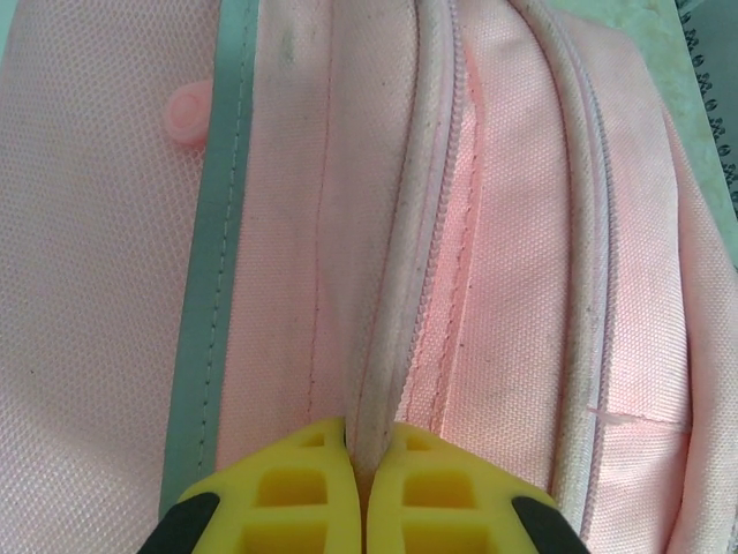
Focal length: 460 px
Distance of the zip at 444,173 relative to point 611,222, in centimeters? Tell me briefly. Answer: It comes to 5.2 cm.
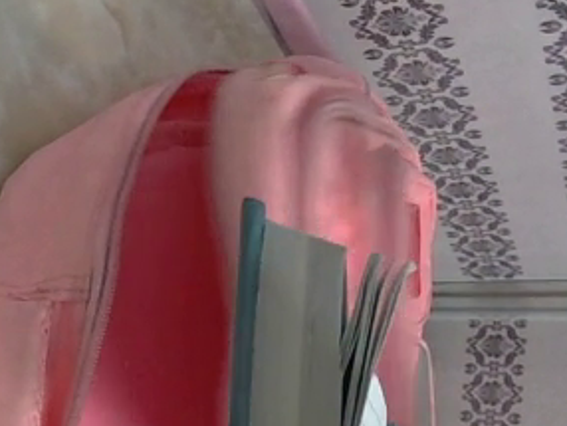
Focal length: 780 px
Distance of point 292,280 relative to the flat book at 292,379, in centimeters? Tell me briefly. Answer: It comes to 1.1 cm.
